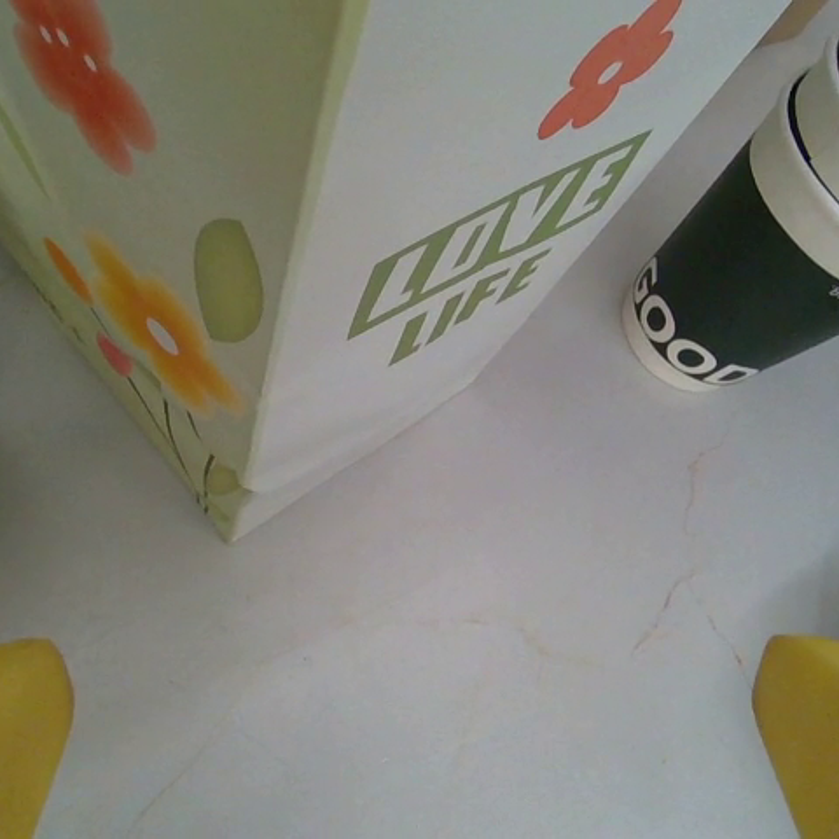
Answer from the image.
Input: Test item: indicate whether the white paper bag at (539,212) is located left or right of the gripper.
Output: Right
Input: How far off is the white paper bag at (539,212) from whoever took this picture (centimetres)?
Output: 13.2 centimeters
Input: Find the gripper-frame vertical offset from the pointing axis to the white paper bag at (539,212). In centimetres, please.
Output: 5.0 centimeters up
